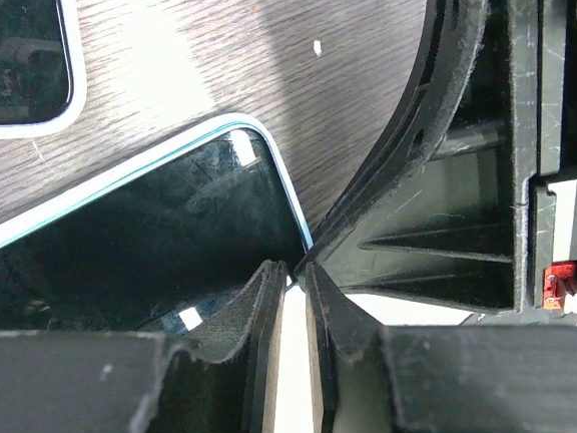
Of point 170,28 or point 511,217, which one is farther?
point 170,28

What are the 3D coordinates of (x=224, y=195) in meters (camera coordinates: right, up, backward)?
(-0.022, 0.007, -0.140)

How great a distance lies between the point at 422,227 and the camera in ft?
0.413

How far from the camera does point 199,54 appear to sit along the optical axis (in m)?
0.131

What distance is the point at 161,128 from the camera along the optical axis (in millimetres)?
131

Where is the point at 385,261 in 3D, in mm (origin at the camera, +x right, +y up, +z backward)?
(34, -16, -138)

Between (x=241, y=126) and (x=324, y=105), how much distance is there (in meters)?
0.039

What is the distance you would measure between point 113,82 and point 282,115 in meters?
0.059

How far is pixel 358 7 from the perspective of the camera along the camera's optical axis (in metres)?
0.156

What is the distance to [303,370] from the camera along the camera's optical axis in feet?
0.621

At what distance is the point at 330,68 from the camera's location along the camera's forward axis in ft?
0.513

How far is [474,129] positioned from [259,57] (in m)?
0.081

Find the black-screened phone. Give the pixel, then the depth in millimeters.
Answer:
(150, 231), 129 millimeters

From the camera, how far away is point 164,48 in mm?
125

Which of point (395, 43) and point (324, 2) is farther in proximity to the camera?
point (395, 43)

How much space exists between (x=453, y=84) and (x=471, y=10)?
14 mm

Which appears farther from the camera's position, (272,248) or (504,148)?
(272,248)

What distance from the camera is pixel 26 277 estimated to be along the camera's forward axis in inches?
4.48
